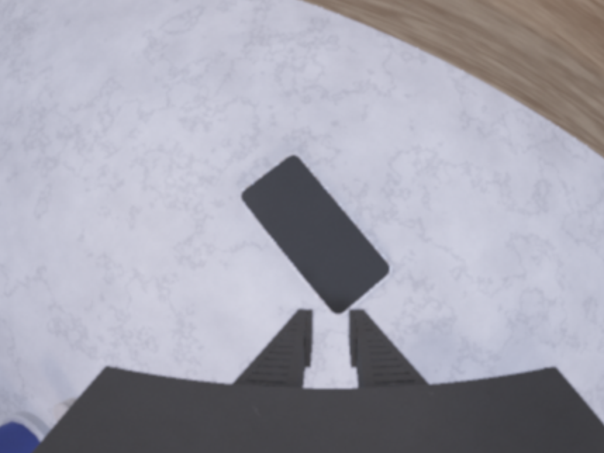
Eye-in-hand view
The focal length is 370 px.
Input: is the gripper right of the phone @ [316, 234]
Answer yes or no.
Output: yes
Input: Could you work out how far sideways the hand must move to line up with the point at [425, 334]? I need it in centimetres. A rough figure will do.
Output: right 9 cm
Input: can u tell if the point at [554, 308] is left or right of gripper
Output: right
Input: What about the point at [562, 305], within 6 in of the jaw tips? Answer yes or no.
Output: no
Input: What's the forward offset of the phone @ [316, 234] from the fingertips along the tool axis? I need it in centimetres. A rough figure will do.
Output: ~17 cm
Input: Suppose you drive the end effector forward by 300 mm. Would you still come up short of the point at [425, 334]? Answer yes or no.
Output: no
